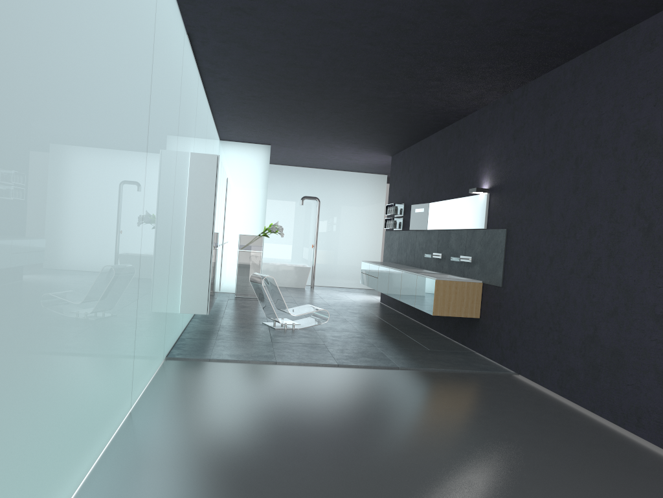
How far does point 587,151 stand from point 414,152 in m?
6.79

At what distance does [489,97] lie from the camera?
846 cm

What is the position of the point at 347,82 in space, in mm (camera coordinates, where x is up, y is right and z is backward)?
(2561, 228, -8233)

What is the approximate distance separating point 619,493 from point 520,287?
3.81m

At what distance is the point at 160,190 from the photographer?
18.2ft

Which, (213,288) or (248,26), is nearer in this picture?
(248,26)

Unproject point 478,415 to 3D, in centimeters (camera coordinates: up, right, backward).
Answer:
(-145, 138, -541)

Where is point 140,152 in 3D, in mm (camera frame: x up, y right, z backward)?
(842, -1473, -4420)

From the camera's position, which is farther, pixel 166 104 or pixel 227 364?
pixel 227 364

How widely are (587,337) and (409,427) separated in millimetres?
2294

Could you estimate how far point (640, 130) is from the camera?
5310mm

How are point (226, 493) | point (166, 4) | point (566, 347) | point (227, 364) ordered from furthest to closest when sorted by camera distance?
1. point (227, 364)
2. point (566, 347)
3. point (166, 4)
4. point (226, 493)

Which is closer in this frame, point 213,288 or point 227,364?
point 227,364

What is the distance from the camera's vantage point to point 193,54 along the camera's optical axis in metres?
7.40

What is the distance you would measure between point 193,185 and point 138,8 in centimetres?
396

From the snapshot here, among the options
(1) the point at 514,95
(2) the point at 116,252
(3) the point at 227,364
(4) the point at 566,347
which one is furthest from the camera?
(1) the point at 514,95

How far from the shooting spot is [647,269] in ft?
16.7

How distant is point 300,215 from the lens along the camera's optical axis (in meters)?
18.4

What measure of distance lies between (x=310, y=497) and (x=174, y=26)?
459 centimetres

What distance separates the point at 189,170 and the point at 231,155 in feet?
21.6

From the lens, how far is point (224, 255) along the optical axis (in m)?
12.0

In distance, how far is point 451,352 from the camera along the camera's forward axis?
8.53 m

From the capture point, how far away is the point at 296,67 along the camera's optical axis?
7694 mm
